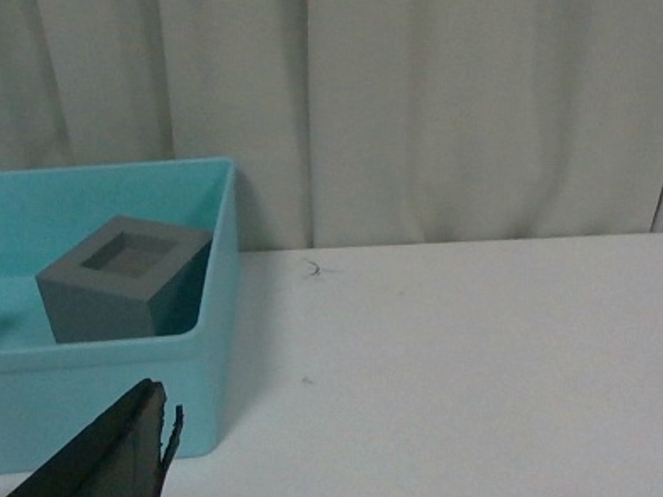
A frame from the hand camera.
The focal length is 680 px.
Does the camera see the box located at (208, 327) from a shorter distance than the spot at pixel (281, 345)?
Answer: yep
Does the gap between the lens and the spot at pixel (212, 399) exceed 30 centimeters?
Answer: yep
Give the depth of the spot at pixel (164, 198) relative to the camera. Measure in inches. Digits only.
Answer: 22.5
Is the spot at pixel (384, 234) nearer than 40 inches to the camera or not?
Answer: yep
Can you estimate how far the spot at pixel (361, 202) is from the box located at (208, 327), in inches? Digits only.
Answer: 9.5
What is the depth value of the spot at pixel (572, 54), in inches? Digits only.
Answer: 20.7
